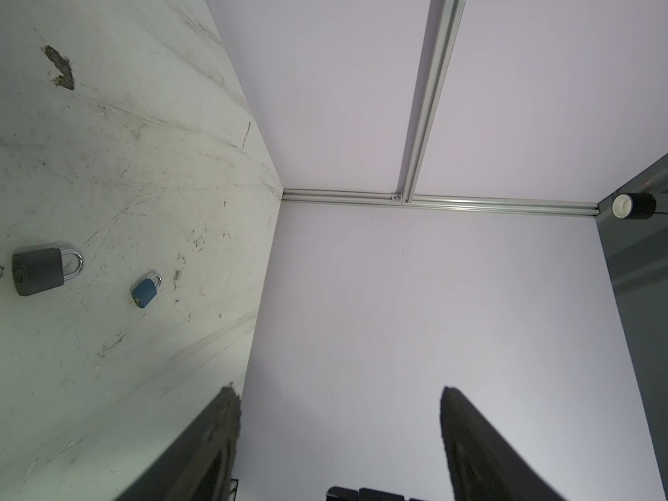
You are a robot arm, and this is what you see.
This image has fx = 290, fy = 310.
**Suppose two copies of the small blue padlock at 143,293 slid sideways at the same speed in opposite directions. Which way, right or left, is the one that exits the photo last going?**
Right

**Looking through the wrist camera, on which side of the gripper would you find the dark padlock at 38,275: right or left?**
Left

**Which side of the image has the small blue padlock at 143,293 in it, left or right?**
Left

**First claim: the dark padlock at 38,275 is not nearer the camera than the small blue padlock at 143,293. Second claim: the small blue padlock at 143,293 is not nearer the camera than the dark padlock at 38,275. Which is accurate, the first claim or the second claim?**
The second claim

